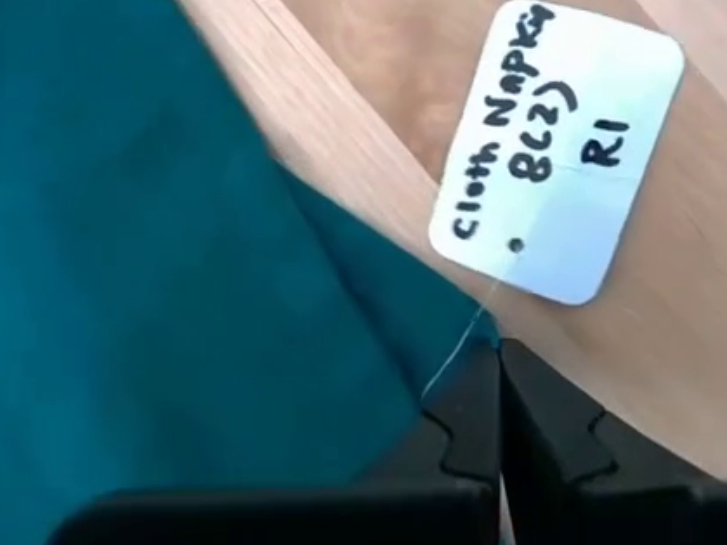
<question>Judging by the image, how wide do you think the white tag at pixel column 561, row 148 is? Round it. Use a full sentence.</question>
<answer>The real-world width of the white tag at pixel column 561, row 148 is close to 0.04 m.</answer>
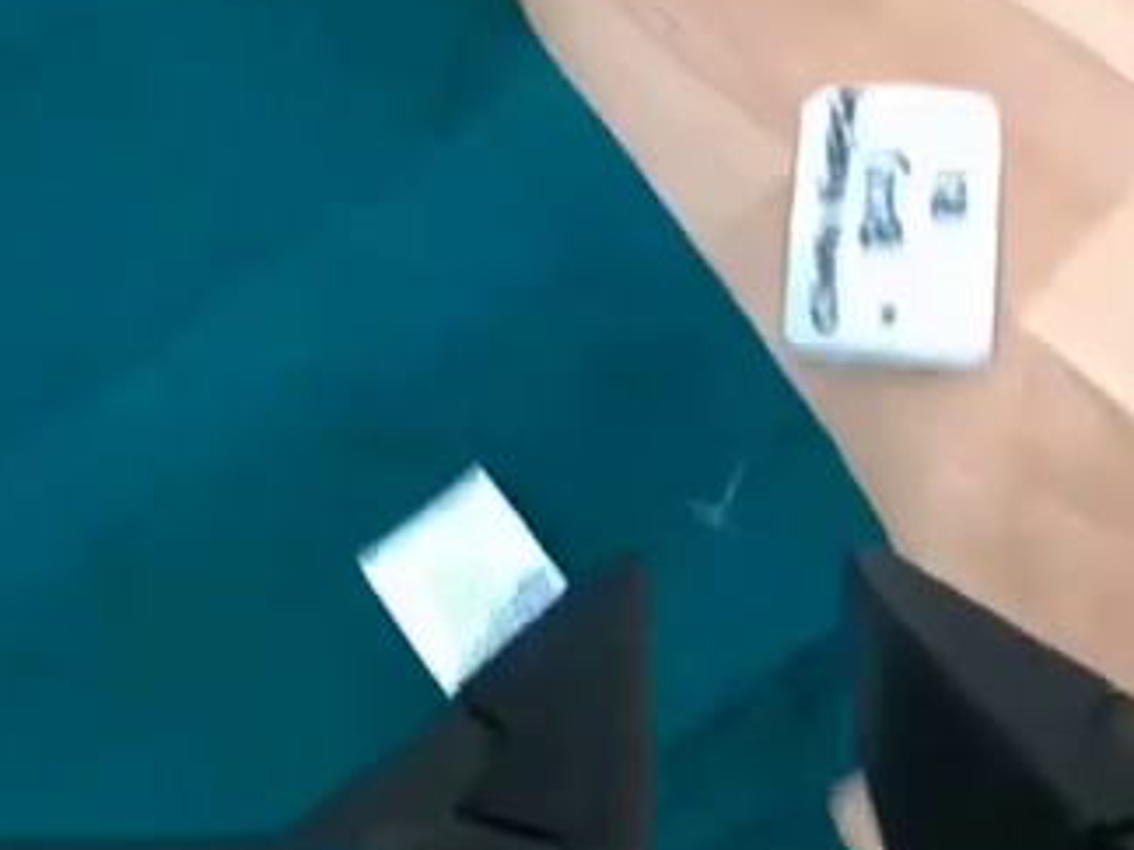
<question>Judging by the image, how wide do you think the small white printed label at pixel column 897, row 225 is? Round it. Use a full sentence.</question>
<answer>The real-world width of the small white printed label at pixel column 897, row 225 is close to 0.04 m.</answer>
